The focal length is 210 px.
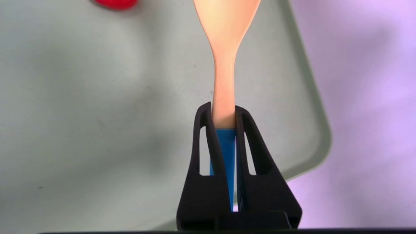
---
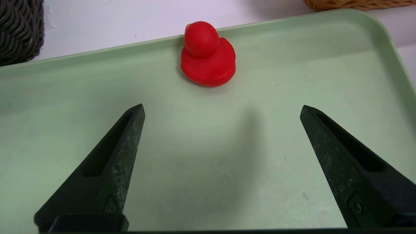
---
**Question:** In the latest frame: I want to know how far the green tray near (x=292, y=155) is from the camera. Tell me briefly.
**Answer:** Roughly 17.0 centimetres from the viewpoint.

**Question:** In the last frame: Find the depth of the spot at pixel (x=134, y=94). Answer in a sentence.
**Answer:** The spot at pixel (x=134, y=94) sits about 18.9 centimetres away.

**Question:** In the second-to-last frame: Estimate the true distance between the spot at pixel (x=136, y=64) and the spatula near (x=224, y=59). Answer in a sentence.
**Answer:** I get 11.7 centimetres.

